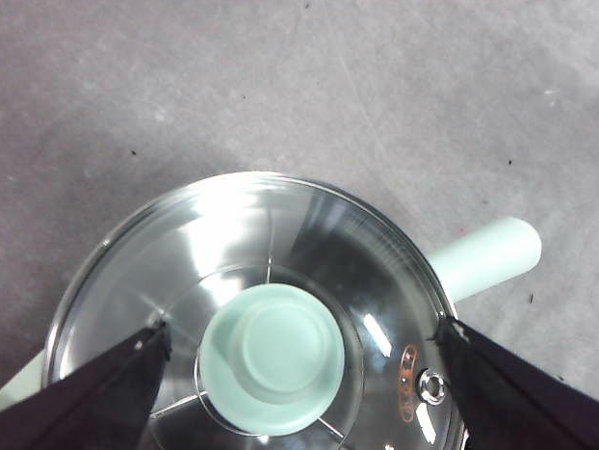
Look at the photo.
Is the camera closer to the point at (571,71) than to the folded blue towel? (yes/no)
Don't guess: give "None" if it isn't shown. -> None
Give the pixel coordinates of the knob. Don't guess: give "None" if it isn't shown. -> (272,357)
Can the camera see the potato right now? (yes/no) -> No.
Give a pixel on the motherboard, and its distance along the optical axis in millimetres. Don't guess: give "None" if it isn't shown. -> None
